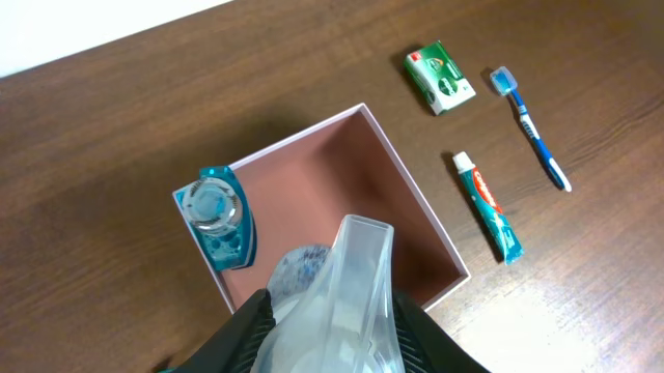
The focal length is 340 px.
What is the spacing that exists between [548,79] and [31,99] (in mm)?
672

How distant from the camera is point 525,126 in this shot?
0.46 m

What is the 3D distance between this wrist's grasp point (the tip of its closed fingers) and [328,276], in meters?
0.008

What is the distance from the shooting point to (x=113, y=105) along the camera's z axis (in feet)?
1.25

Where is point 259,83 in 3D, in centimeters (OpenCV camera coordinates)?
(-9.0, -12.9, 41.8)

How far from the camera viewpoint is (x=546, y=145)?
0.47 meters

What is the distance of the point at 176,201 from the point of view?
279mm

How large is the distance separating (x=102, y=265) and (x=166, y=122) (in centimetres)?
16.7

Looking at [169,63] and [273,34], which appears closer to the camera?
[169,63]

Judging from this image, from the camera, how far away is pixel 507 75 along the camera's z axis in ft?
1.53

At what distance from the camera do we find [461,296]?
1.291ft

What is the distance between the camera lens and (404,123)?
43.9 centimetres

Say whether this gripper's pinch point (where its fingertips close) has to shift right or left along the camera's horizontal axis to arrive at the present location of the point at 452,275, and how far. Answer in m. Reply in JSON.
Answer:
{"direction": "right", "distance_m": 0.117}

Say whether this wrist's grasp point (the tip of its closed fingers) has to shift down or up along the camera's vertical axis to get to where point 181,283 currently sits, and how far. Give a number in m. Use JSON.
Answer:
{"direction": "down", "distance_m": 0.066}

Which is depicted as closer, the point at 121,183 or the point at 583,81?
the point at 121,183

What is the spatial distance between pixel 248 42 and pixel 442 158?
29.0 centimetres

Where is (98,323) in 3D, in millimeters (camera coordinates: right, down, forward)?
(-230, 134, 326)

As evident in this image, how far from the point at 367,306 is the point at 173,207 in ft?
1.08

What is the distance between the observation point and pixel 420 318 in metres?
0.07

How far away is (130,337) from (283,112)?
29.0 centimetres

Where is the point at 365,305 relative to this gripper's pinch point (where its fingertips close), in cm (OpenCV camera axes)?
(1.0, -0.2, -0.6)

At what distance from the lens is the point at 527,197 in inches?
17.40

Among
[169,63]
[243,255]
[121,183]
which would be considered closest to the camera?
[243,255]

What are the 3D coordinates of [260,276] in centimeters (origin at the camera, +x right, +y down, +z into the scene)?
(-7.7, 9.6, 36.3)

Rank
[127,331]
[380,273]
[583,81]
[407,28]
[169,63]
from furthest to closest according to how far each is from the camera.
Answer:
1. [583,81]
2. [407,28]
3. [169,63]
4. [127,331]
5. [380,273]

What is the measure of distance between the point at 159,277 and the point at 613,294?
548 mm
